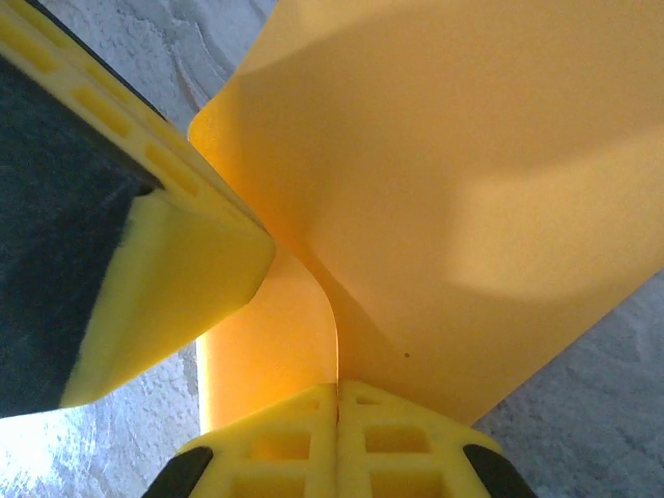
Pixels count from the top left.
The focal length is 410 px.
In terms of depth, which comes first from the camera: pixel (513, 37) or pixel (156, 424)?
pixel (513, 37)
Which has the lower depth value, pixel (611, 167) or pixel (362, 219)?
pixel (611, 167)
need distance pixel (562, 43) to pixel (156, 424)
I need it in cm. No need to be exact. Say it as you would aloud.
fourteen centimetres
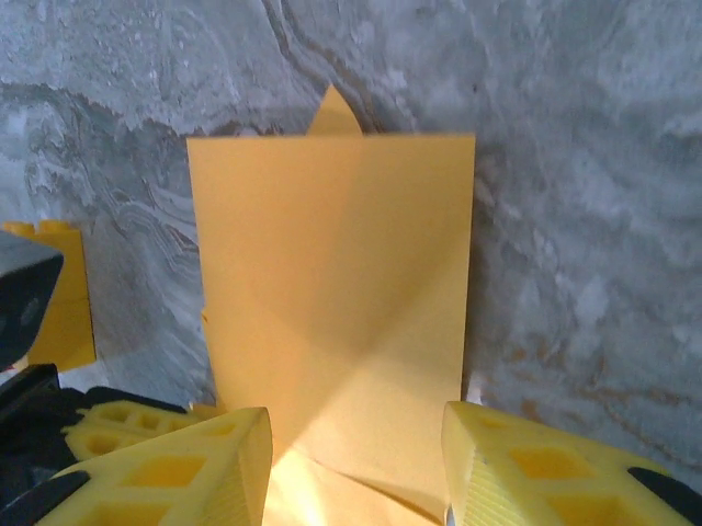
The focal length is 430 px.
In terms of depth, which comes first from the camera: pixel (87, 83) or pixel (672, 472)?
pixel (672, 472)
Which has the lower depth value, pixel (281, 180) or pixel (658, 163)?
pixel (658, 163)
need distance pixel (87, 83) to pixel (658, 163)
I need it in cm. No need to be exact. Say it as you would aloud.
twenty-three centimetres
